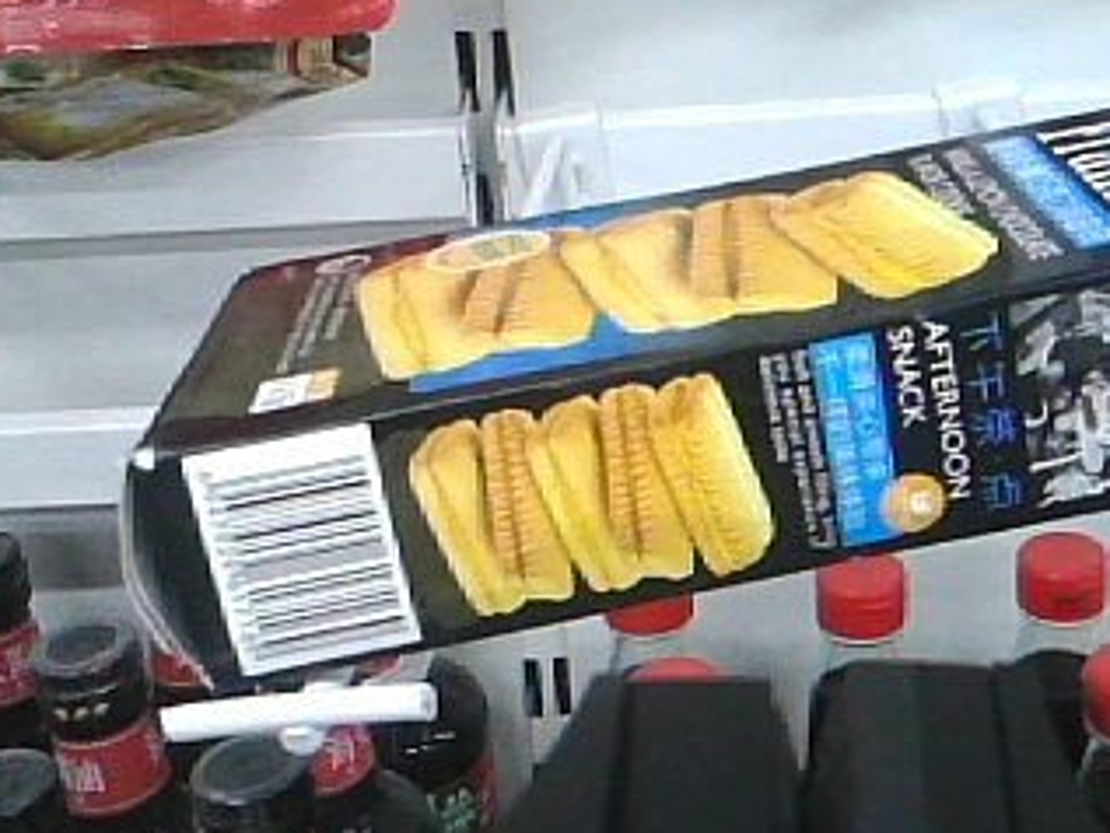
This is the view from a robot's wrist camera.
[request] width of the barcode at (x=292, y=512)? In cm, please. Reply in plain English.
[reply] The span of the barcode at (x=292, y=512) from edge to edge is 2.5 cm.
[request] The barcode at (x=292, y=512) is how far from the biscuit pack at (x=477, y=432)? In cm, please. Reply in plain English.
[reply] A straight line from the biscuit pack at (x=477, y=432) to the barcode at (x=292, y=512) would be 2.8 cm long.
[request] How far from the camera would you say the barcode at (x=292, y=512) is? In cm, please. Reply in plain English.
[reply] In camera coordinates, the barcode at (x=292, y=512) has a depth of 24.1 cm.
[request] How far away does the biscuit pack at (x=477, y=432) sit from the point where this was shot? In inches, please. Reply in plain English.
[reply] In this image, the depth of the biscuit pack at (x=477, y=432) is roughly 9.5 in.
